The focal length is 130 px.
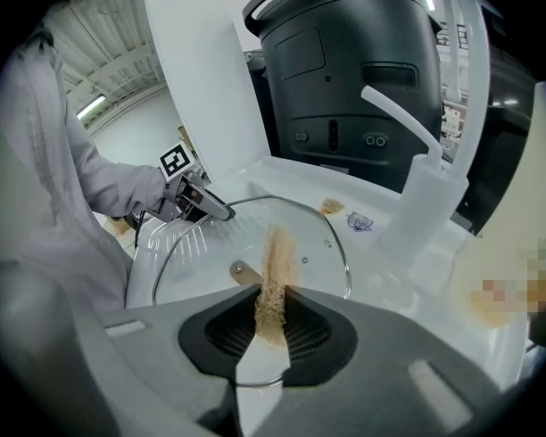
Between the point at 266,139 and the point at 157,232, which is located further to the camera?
the point at 266,139

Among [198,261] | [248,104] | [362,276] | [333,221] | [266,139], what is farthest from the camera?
[266,139]

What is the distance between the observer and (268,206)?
33.9 centimetres

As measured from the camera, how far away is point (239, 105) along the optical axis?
0.35 m

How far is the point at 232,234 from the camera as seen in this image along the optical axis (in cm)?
29.9

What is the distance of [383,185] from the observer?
1.023 feet

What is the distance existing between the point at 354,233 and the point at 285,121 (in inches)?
17.93

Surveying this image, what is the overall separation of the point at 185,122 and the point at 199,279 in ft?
1.35

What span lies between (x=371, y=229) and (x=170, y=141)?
3323mm

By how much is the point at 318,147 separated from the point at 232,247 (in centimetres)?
39.0

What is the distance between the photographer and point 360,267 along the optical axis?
16.3cm

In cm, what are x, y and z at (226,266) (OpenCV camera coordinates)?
(-8.9, 9.1, 24.0)

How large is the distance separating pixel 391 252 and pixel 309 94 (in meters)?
0.43

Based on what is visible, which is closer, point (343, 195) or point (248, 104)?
point (343, 195)

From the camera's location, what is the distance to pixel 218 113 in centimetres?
33.2

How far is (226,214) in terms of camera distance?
0.27m

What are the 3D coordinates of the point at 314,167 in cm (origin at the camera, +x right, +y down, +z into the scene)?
(9.5, -11.8, 29.1)

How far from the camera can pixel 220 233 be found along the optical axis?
0.30 metres

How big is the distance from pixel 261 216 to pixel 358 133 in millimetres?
334

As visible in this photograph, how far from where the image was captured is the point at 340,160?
36.5 cm

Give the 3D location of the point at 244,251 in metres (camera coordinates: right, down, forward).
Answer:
(-0.058, 0.066, 0.264)

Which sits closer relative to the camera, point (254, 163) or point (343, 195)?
point (343, 195)

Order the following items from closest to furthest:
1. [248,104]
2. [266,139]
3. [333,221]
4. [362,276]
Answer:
[362,276] < [333,221] < [248,104] < [266,139]
